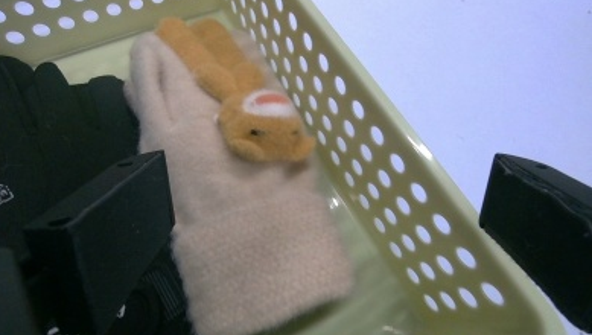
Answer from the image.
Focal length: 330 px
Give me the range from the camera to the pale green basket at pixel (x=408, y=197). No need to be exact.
About 14 centimeters.

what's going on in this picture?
a plastic basket with holes in its sides holds a fuzzy cream mitten with an orange-brown animal figure on it and some black gloves, with dark gripper fingers at the edges.

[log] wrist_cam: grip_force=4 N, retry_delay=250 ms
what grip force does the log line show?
4 n

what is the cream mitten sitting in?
it's in the pale green plastic basket.

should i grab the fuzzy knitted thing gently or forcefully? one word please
gently

